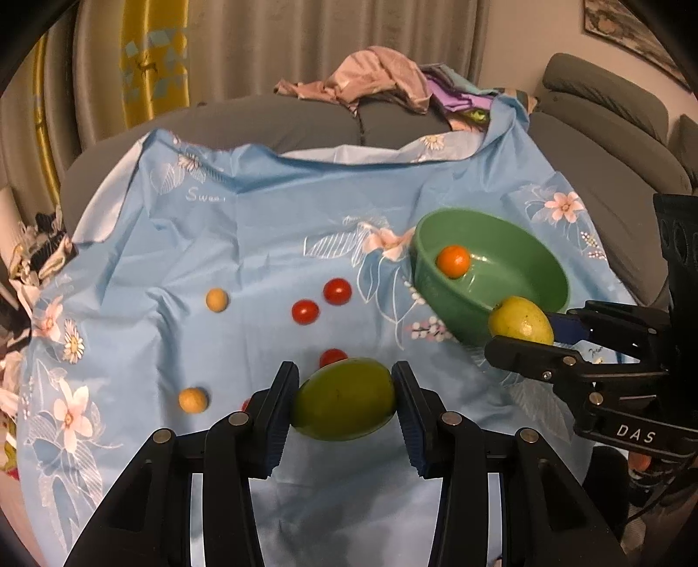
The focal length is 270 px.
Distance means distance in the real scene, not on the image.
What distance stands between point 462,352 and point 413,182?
0.451 metres

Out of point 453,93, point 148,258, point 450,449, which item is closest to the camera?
point 450,449

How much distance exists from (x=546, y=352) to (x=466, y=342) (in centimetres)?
16.9

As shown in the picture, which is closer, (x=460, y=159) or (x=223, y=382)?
(x=223, y=382)

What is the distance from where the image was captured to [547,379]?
0.097 metres

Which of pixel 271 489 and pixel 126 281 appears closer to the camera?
pixel 271 489

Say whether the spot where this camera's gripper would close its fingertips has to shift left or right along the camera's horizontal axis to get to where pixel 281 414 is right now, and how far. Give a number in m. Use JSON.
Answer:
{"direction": "left", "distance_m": 0.023}

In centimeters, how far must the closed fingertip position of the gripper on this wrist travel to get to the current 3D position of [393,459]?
11.6

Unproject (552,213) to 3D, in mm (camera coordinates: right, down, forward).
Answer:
(529, -220, 522)

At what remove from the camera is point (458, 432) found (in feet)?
0.227

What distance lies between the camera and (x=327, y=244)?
0.344 meters

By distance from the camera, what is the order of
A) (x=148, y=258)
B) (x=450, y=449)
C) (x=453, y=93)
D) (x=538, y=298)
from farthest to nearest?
(x=453, y=93)
(x=148, y=258)
(x=538, y=298)
(x=450, y=449)

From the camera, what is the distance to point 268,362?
25.4 cm

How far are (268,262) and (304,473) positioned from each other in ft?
0.784

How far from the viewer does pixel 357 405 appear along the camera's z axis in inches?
3.62

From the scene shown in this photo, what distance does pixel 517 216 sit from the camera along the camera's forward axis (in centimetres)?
52.1

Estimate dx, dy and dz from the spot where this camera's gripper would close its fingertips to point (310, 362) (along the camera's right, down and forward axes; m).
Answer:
(-0.037, 0.028, 0.127)

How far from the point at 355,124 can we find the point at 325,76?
463 mm

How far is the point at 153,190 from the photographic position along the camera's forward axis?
0.388 meters

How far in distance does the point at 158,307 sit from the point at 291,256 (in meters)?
0.175

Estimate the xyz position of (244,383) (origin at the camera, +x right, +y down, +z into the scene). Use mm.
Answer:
(-99, 81, 235)

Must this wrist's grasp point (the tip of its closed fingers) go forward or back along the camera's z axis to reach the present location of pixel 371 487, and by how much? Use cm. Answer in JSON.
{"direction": "forward", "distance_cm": 3.9}

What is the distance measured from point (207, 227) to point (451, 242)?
36.2cm

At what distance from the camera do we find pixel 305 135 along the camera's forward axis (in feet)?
1.679

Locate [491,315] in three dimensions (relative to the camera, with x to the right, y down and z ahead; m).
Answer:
(0.080, 0.009, 0.134)

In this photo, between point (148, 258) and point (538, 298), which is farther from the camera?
point (148, 258)

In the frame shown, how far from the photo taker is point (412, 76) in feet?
1.541
